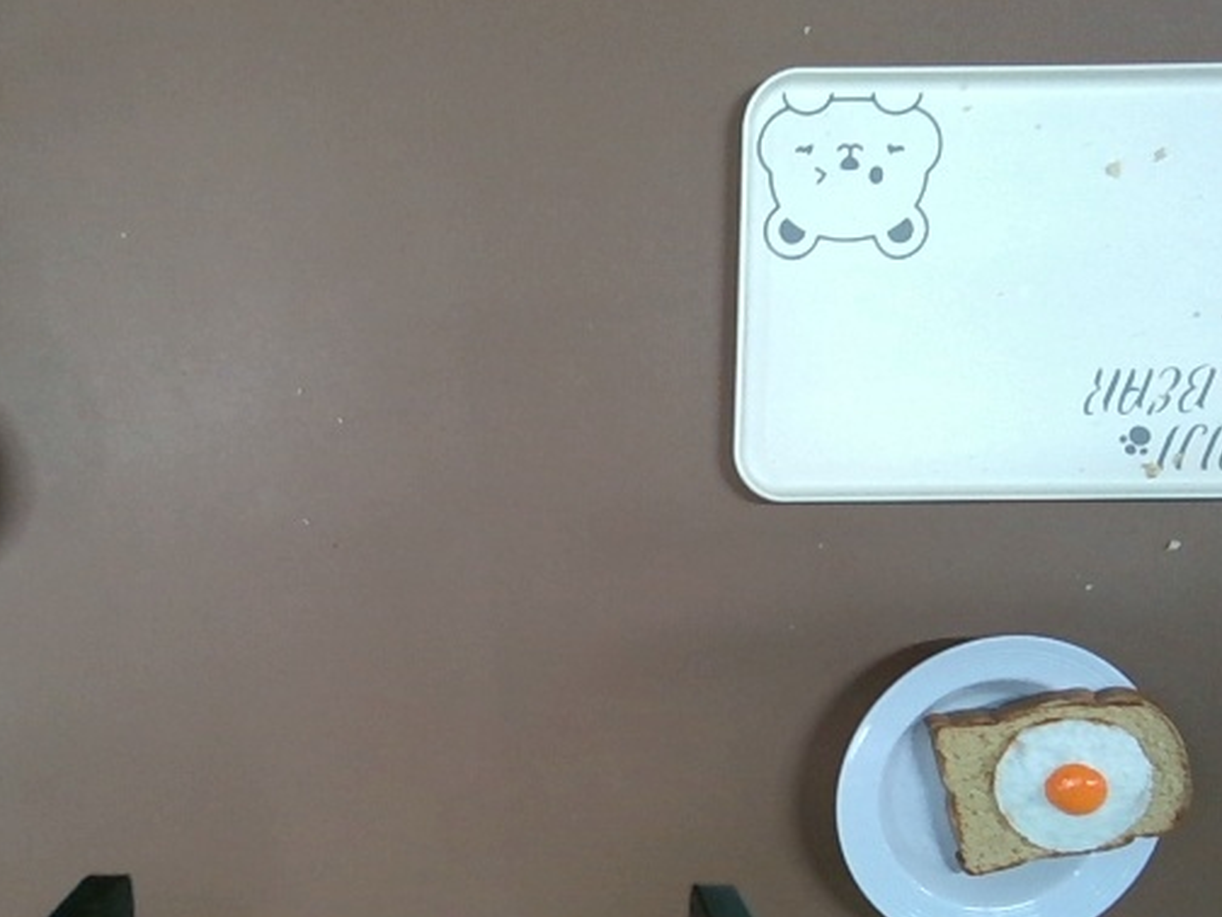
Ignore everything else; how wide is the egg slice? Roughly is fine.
4 inches
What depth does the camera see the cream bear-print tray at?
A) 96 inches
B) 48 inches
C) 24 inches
C
